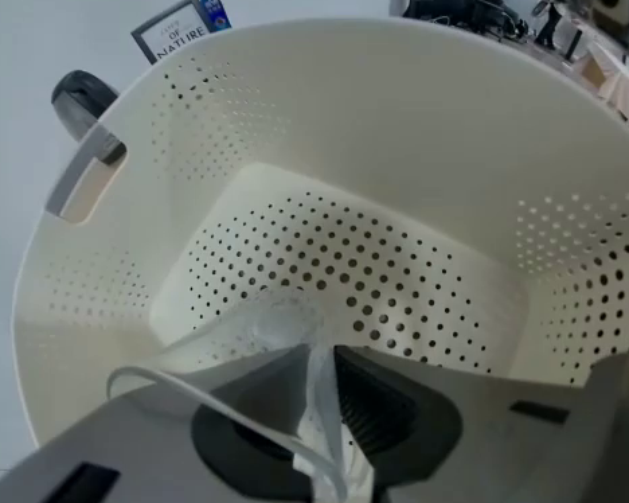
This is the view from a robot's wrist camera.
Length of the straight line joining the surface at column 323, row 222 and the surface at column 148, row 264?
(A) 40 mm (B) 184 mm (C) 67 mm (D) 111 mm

B

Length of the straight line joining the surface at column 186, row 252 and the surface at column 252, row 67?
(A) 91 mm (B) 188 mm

B

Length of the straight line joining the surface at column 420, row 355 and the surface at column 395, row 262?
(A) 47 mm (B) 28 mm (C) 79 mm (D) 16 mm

C

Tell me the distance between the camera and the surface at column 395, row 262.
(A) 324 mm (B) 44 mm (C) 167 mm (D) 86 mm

C

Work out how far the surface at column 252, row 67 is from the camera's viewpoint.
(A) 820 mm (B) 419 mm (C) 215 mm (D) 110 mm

D

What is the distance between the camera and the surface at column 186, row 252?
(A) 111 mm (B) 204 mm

B

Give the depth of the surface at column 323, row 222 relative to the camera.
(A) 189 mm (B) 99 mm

A

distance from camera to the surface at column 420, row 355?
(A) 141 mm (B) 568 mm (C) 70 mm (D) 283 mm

A

